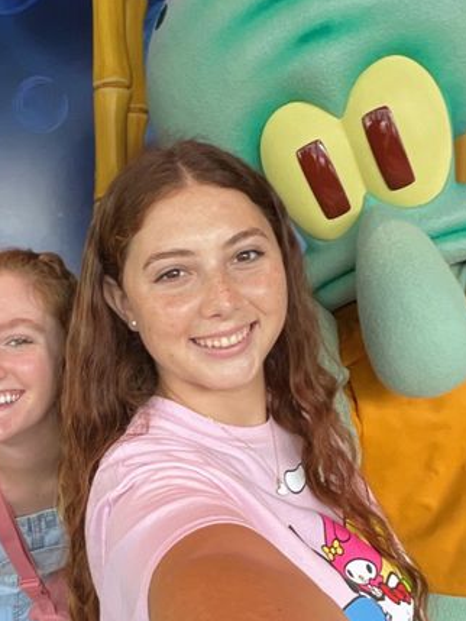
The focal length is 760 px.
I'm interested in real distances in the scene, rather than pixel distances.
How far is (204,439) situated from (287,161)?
14.2 inches

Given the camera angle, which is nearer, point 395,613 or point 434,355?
point 395,613

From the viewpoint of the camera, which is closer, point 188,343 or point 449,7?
point 188,343

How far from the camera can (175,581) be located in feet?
1.55

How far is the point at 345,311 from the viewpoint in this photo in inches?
42.7

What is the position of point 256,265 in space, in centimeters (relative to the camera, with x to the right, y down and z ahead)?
(2, -5, 83)

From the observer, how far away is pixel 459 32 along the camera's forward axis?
941mm

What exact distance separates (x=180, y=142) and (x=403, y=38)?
28 centimetres

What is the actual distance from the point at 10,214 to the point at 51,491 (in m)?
0.54

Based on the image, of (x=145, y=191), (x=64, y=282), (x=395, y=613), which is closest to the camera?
(x=395, y=613)

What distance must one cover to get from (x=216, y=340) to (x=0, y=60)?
0.84 m

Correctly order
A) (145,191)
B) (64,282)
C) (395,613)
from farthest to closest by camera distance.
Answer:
(64,282)
(145,191)
(395,613)

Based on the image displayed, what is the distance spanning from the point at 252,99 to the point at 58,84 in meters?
0.58

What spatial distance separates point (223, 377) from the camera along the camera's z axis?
2.48 ft

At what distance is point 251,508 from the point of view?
2.25 ft

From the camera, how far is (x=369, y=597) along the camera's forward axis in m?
0.71

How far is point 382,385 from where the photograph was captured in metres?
0.99

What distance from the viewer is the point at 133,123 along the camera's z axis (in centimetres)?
138

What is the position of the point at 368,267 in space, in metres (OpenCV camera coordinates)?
(0.15, -0.04, 0.89)

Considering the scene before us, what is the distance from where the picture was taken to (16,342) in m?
0.98

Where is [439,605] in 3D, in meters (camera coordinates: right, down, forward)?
(0.27, 0.39, 1.00)

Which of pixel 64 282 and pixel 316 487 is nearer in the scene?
pixel 316 487

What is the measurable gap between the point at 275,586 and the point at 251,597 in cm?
2
